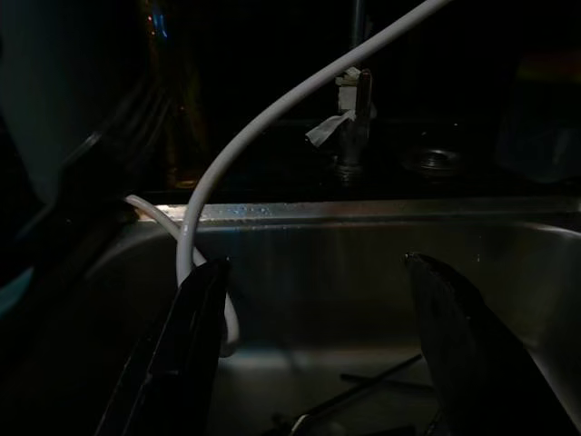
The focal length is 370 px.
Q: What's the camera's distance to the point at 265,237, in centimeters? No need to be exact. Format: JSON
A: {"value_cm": 40}
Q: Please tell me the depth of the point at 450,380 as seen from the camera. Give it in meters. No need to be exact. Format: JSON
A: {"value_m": 0.08}
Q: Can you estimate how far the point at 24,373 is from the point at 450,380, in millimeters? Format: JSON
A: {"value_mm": 279}
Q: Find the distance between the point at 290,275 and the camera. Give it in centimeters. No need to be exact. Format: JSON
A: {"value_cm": 42}
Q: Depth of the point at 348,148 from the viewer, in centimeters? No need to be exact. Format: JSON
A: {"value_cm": 41}
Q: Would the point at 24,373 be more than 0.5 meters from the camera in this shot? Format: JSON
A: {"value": false}
